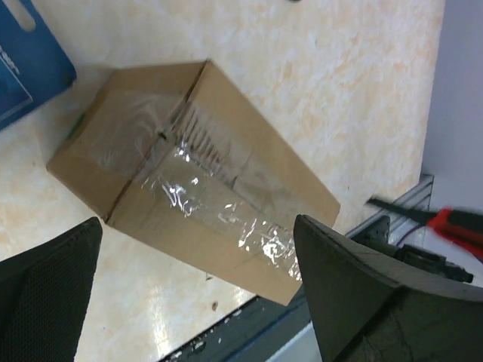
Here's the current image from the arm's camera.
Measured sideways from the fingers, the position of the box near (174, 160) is 0.012 m to the left.
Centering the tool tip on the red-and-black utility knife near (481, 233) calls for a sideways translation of 0.154 m to the right.
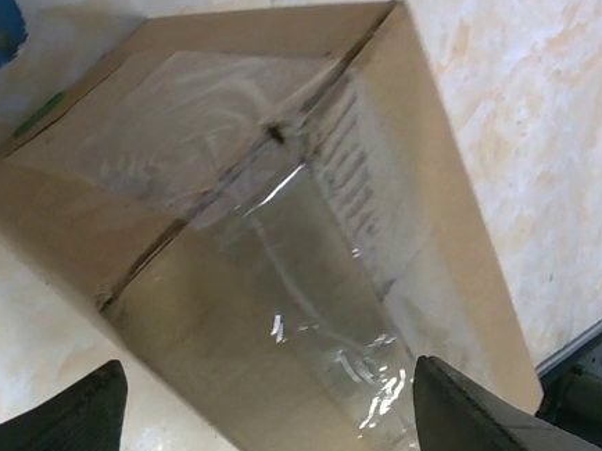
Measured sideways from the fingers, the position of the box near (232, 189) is 0.008 m to the left.
